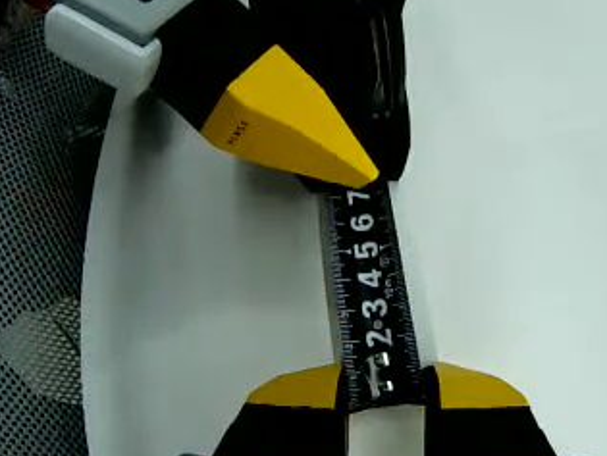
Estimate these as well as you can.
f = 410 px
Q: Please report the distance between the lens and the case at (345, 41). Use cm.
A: roughly 10.6 cm
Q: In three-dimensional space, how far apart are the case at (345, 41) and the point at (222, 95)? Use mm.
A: roughly 38 mm
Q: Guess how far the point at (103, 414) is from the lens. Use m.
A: roughly 0.154 m
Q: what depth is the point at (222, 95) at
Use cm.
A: roughly 10.0 cm
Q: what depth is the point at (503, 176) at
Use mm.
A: roughly 146 mm
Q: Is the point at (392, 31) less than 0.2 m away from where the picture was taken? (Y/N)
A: Y
